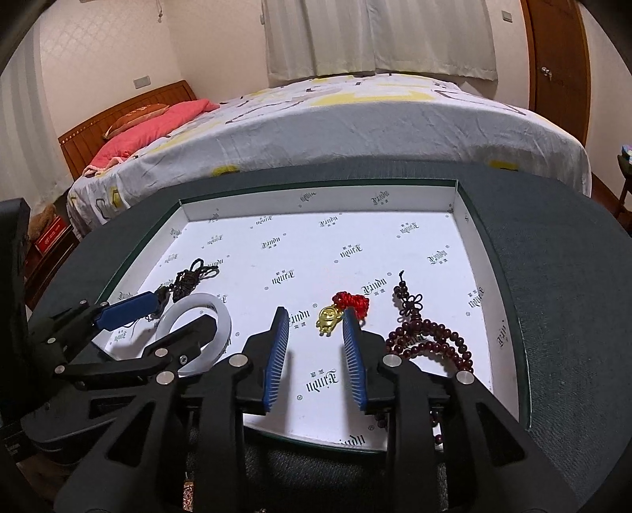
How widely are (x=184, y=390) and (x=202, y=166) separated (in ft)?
1.853

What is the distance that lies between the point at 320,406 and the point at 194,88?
2488mm

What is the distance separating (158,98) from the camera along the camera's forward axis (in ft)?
4.476

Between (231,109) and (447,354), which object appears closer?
(447,354)

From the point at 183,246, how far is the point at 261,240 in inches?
4.18

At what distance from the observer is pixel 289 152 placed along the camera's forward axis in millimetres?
445

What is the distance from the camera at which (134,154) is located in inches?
31.48

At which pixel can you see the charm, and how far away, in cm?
[329,319], 15.6 cm

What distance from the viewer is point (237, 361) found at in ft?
0.251

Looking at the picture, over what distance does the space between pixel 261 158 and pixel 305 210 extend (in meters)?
0.278

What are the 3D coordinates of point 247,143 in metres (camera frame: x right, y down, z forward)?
(-0.144, -0.236, 0.462)

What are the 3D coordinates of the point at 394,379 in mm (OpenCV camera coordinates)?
(26, 41, 70)

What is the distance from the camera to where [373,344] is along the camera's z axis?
0.091 metres

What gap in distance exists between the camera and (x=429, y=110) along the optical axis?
1.094 ft

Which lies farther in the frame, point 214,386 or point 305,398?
point 305,398

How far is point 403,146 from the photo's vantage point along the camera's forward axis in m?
0.379

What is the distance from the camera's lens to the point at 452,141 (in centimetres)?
34.6

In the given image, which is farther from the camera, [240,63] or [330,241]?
[240,63]
